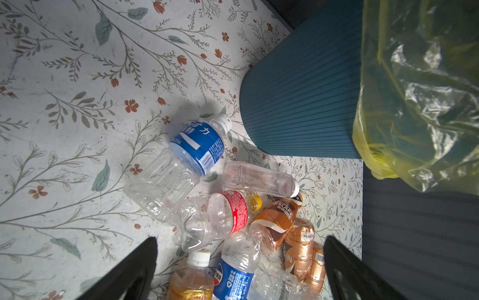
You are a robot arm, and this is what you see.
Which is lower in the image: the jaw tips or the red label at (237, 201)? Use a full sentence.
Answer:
The jaw tips are lower in the image.
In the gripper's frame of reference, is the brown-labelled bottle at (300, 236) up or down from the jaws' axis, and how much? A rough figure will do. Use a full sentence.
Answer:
The up/down move of the end effector in its own frame that lines it up with the brown-labelled bottle at (300, 236) is 21cm down.
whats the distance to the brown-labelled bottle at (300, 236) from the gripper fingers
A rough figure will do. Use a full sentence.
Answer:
From the end effector fingertips to the brown-labelled bottle at (300, 236) it is 29cm.
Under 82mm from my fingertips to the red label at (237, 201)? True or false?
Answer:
false
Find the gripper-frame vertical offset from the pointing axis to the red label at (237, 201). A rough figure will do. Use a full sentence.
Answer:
In the gripper's own frame, the vertical correction needed to align with the red label at (237, 201) is 9cm down.
